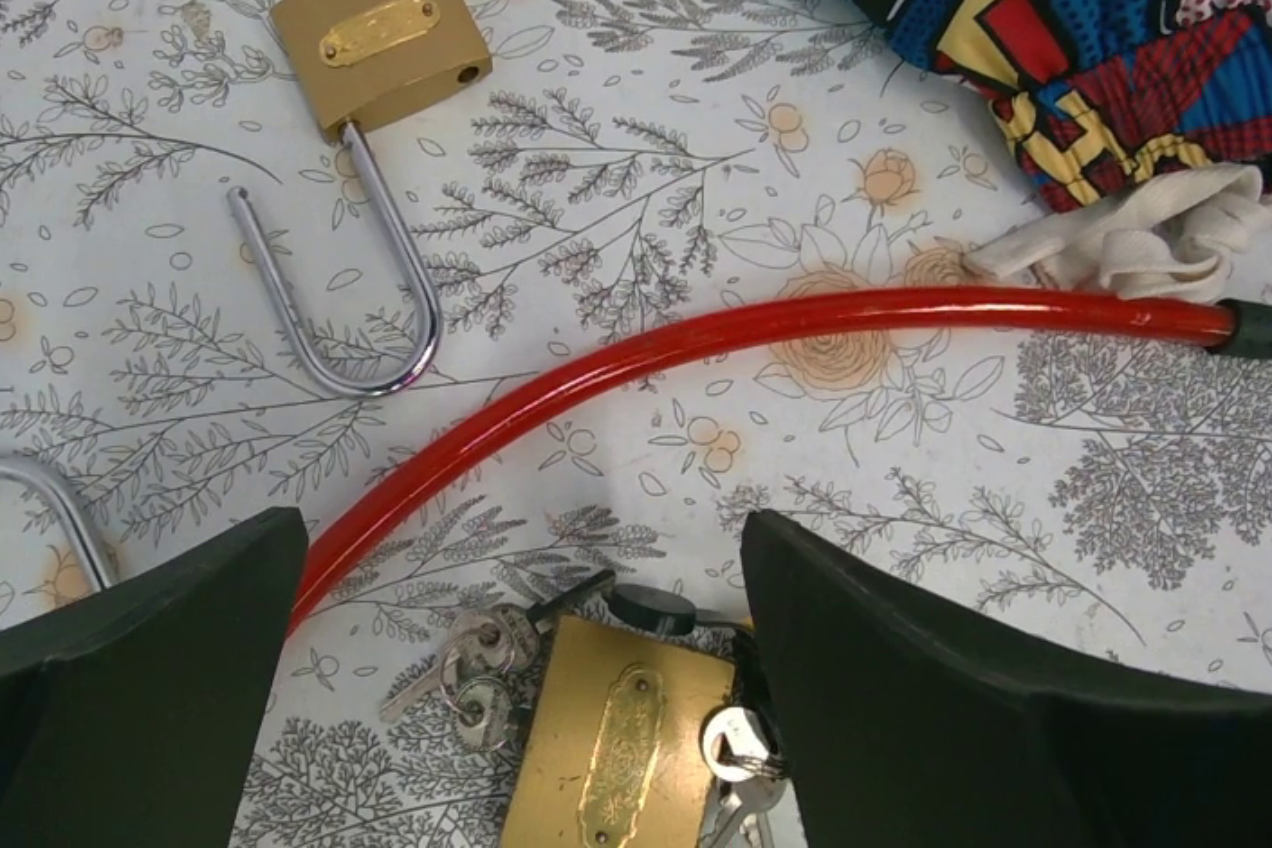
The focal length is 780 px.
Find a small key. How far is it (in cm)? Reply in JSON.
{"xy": [484, 699], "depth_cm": 21.2}
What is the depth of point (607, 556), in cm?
22.7
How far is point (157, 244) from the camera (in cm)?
23.8
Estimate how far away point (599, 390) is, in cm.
22.9
